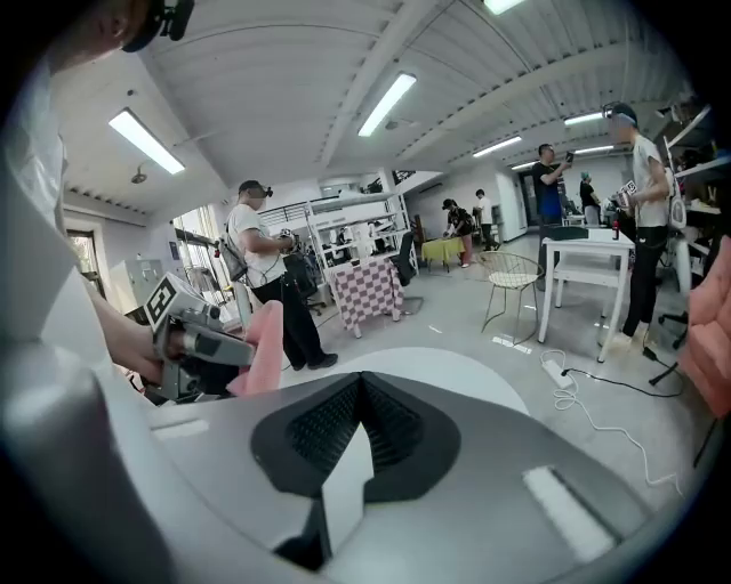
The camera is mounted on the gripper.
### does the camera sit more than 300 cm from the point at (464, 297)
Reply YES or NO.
NO

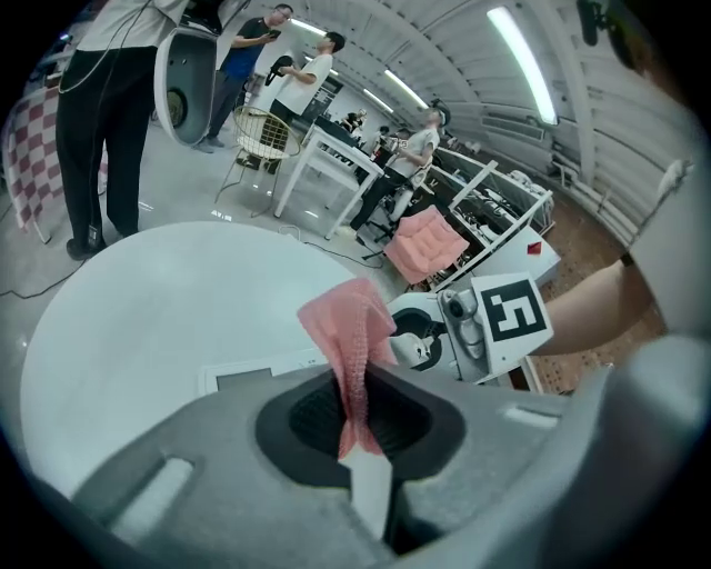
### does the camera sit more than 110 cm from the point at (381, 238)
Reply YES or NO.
YES

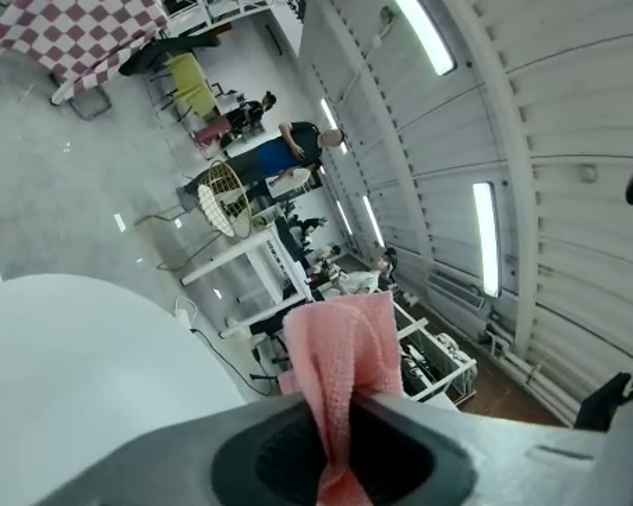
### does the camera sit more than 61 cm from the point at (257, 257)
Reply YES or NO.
YES

